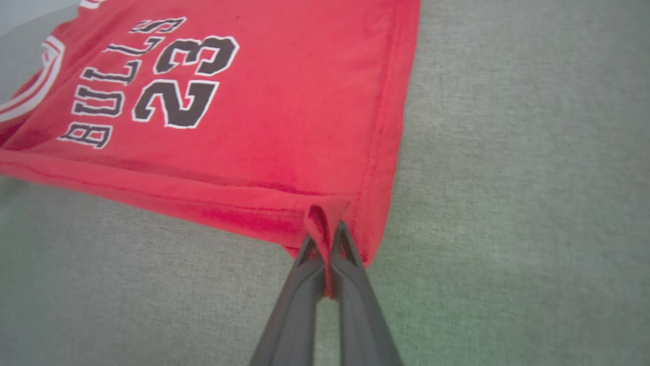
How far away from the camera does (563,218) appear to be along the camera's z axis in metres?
0.130

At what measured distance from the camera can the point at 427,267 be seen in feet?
0.447

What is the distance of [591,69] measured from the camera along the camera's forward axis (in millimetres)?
153

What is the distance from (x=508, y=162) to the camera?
143mm

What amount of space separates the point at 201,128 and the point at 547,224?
22.2 cm

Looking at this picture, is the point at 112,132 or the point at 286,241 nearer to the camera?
the point at 286,241

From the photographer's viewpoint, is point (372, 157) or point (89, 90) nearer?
point (372, 157)

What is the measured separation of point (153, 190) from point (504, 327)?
21.4cm

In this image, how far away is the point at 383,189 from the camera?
145 mm

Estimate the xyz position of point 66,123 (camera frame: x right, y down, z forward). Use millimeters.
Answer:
(-229, -53, 213)

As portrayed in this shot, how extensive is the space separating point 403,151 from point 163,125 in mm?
176

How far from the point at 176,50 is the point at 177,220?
145 millimetres

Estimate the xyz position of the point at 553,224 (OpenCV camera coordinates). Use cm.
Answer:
(12.3, 2.2, 13.0)

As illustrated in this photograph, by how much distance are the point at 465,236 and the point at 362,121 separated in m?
0.089

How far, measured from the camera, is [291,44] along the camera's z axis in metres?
0.187

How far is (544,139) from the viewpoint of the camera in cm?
14.4

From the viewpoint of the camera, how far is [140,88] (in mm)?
203

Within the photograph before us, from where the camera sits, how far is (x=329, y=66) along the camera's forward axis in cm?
17.5

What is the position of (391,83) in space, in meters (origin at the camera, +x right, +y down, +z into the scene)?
(0.044, -0.065, 0.161)

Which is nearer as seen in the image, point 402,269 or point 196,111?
point 402,269

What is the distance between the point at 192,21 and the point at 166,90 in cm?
7.8
